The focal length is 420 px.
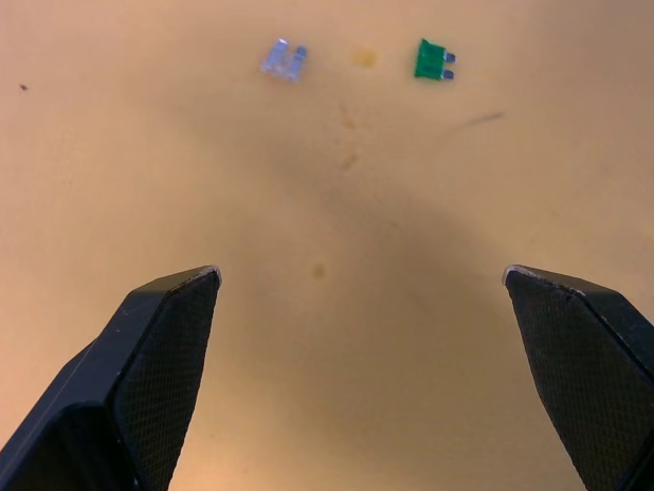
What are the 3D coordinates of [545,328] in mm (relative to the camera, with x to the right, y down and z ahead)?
(44, 17, 85)

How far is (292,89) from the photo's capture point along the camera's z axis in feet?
0.586

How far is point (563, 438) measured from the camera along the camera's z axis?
0.078 m

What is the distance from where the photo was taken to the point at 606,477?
2.60 inches

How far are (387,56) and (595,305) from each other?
150mm

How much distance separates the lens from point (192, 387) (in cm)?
8.2

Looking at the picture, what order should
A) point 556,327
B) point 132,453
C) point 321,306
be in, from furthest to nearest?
point 321,306 → point 556,327 → point 132,453

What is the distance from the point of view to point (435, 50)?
18.8 centimetres

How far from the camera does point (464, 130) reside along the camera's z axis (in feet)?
0.585

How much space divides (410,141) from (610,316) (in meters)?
0.121

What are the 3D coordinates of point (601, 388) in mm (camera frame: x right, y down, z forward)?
(45, 23, 68)

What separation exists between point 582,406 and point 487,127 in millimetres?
135

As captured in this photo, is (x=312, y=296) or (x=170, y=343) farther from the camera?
(x=312, y=296)

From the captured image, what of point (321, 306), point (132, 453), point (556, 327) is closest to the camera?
point (132, 453)

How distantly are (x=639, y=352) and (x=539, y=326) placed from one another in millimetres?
25

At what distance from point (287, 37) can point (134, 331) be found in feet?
0.528

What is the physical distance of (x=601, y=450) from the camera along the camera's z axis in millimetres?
67

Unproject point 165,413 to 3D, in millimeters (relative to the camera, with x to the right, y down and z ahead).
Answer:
(-27, 28, 69)

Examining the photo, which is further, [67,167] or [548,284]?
[67,167]

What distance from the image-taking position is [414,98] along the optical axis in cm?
18.1

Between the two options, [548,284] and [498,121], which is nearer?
[548,284]

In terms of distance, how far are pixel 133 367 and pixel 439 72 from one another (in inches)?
6.91

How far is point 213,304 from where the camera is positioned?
0.329 feet
